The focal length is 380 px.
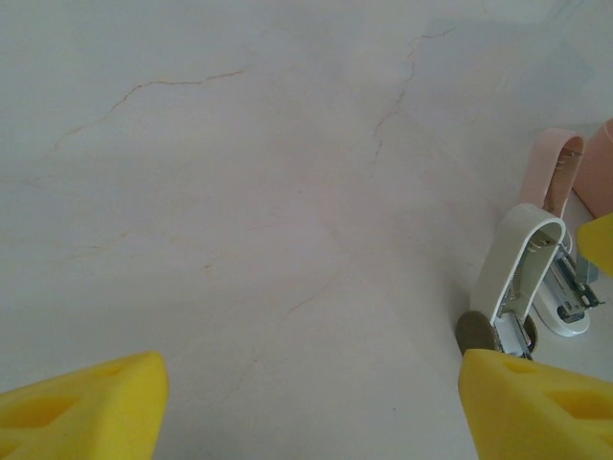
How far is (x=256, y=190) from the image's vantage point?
0.212 meters

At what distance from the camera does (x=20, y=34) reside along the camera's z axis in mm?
229

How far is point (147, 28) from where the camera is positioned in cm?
25.9

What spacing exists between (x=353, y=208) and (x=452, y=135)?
115 mm

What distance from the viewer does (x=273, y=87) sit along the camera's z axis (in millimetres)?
259

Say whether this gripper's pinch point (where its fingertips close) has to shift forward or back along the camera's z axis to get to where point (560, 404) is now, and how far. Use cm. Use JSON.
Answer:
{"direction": "back", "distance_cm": 2.4}

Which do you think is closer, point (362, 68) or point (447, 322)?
point (447, 322)

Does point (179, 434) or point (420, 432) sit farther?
point (420, 432)

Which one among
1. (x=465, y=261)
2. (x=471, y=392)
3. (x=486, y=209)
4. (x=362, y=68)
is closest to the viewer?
(x=471, y=392)

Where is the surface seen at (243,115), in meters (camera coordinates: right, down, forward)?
(-0.040, -0.072, 0.239)

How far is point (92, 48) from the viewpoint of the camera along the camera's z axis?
237 mm

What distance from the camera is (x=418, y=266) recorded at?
212 millimetres

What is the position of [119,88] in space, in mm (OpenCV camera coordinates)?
(-114, -85, 226)

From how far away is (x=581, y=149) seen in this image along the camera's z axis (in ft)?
0.656

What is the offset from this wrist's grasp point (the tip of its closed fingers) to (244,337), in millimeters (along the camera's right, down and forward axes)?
(-30, 14, 76)

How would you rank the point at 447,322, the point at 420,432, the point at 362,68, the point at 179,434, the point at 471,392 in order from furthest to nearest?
1. the point at 362,68
2. the point at 447,322
3. the point at 420,432
4. the point at 179,434
5. the point at 471,392

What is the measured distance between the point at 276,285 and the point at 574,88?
36.4 centimetres

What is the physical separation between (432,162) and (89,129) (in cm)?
21.3

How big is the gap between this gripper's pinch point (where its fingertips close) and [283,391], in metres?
0.078

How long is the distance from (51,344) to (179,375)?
0.171 feet

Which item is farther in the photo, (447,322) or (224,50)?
(224,50)

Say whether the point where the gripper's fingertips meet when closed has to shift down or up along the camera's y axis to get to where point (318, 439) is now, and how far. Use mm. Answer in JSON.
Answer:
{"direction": "down", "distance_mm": 52}

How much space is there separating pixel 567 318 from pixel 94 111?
0.955 ft

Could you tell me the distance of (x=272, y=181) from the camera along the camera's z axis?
218 millimetres

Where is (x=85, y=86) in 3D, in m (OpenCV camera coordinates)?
(-0.131, -0.084, 0.220)

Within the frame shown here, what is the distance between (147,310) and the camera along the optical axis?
165mm
